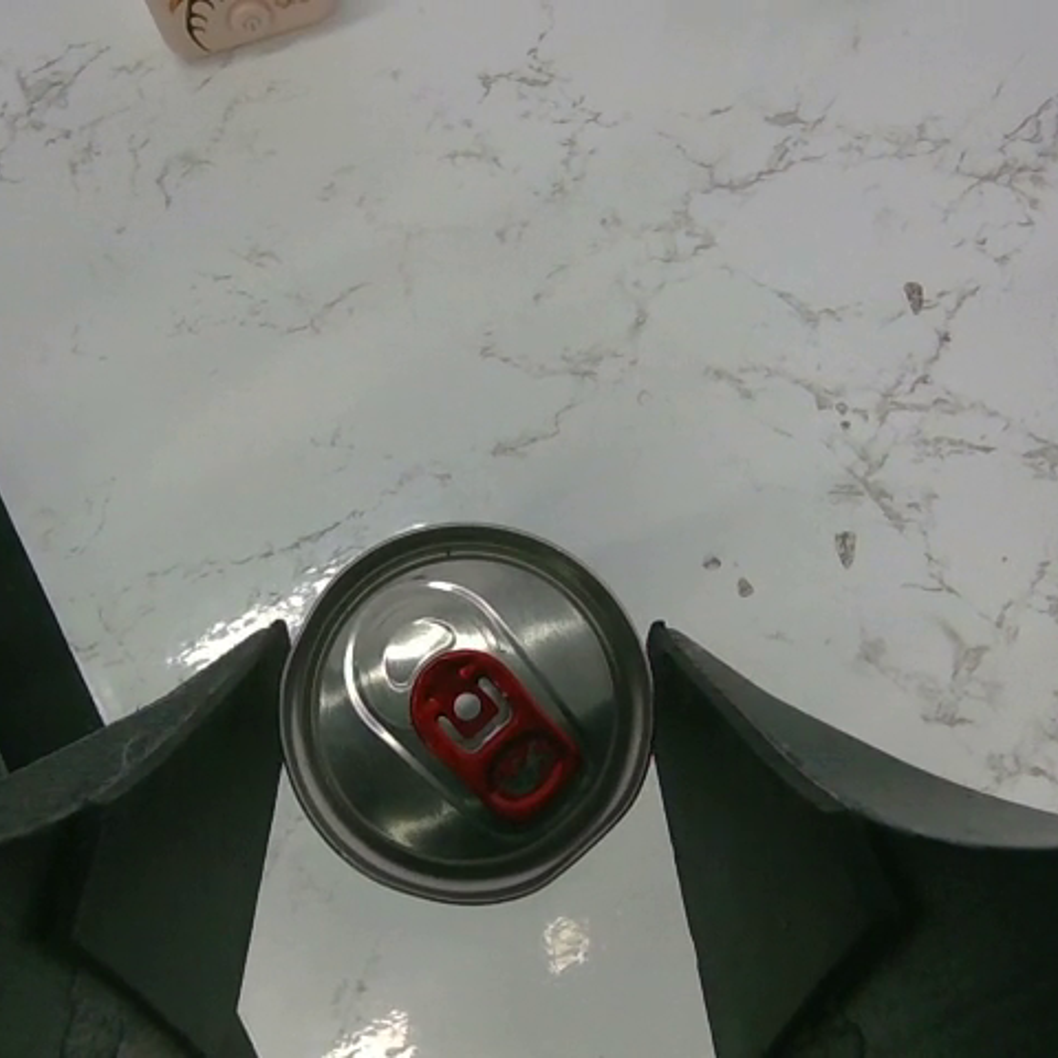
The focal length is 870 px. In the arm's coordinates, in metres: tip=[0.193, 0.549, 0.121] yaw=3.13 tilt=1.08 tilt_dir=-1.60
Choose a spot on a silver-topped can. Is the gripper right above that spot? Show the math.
Silver-topped can: pixel (466, 708)
Spot straight below the gripper: (467, 651)
Offset right in the image ≈ -0.001 m
Offset up in the image ≈ -0.010 m
Image right, in the arm's axes = (cos(yaw), sin(yaw)) = (cos(3.13), sin(3.13)) = (-1.000, 0.012)
Image up, in the arm's axes = (-sin(yaw), cos(yaw)) = (-0.012, -1.000)
Move = offset right · image right + offset up · image up = -0.001 · (-1.000, 0.012) + (-0.010) · (-0.012, -1.000) = (0.001, 0.010) m
Goal = tip + move = (0.193, 0.549) + (0.001, 0.010) = (0.194, 0.559) m
Length of the move = √(0.001² + 0.010²) = 0.010 m
Lined up (within 0.02 m)? 0.010 < 0.02, so yes
